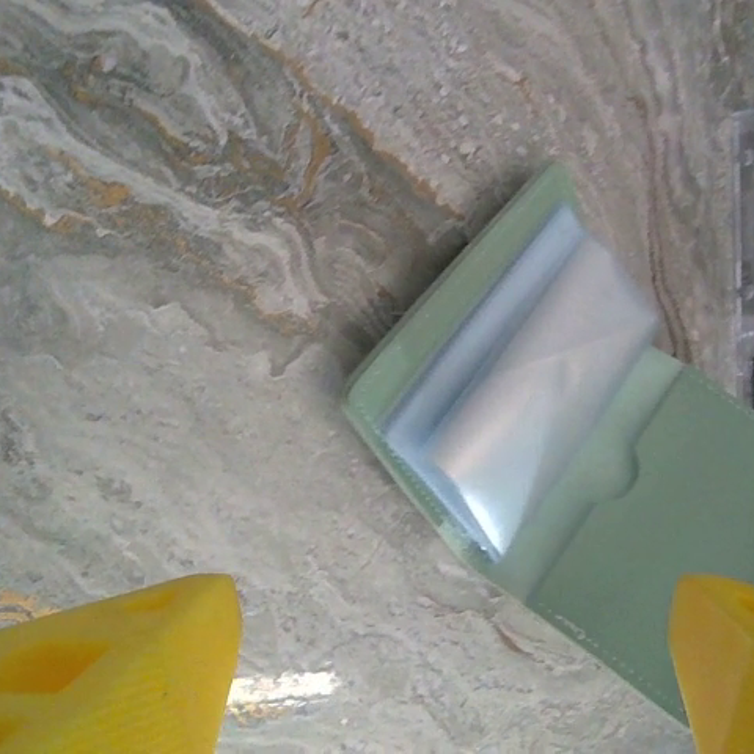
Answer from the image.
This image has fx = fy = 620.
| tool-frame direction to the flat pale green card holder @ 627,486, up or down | down |
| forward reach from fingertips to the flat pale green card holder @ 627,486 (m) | 0.09 |
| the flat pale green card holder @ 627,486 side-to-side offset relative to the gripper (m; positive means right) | +0.05 |
